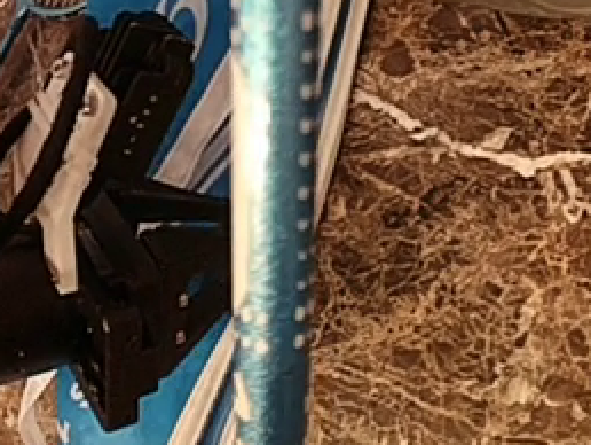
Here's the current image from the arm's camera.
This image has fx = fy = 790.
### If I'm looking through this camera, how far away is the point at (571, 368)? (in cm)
It's roughly 26.7 cm from the lens.

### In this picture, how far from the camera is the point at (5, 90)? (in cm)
Maybe 50.6 cm.

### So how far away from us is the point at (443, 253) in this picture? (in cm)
Around 30.4 cm.

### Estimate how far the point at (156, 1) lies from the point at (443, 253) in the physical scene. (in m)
That's roughly 0.200 m.

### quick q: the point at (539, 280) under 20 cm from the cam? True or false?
false

